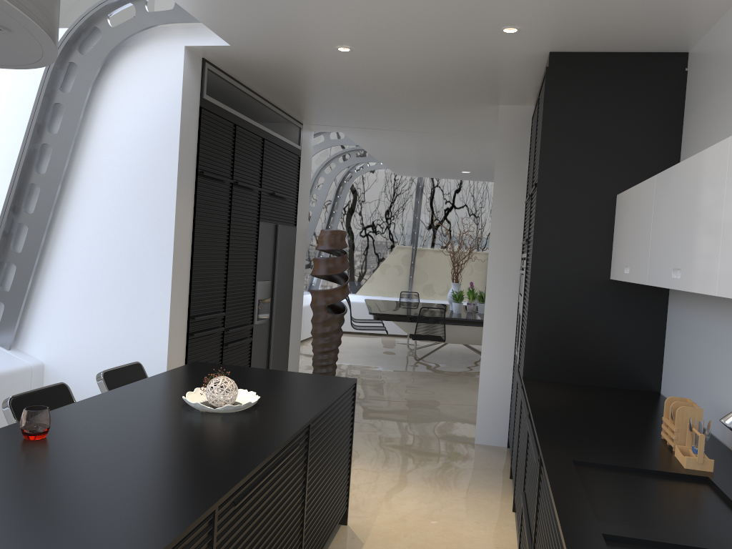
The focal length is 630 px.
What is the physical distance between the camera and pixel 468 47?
13.0 feet

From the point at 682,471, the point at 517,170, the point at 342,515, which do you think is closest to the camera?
the point at 682,471

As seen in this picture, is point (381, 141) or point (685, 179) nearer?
point (685, 179)

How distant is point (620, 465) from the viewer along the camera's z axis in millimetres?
2369

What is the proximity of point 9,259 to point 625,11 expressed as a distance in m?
4.28

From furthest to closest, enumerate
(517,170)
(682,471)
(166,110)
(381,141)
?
(381,141)
(517,170)
(166,110)
(682,471)

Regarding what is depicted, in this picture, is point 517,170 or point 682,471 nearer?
point 682,471

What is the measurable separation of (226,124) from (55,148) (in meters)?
1.24

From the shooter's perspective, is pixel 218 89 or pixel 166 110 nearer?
pixel 166 110

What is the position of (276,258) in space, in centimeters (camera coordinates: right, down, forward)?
(-88, -16, 624)

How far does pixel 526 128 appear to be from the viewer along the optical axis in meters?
5.33

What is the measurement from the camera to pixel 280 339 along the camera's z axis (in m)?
6.54

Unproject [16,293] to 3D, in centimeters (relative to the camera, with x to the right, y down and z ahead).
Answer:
(-250, 14, 453)

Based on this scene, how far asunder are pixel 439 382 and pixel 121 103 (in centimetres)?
513

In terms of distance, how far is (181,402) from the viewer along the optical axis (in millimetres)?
2863

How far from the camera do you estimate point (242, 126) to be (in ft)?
17.3

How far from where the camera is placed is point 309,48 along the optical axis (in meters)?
4.18

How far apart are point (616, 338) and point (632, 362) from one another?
0.55ft

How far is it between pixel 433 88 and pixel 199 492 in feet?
12.8

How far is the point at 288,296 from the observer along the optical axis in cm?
667

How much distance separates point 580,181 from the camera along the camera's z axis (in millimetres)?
3904

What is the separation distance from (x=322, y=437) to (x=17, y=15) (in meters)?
2.30

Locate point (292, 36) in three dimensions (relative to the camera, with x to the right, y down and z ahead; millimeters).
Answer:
(-458, -1489, 3959)
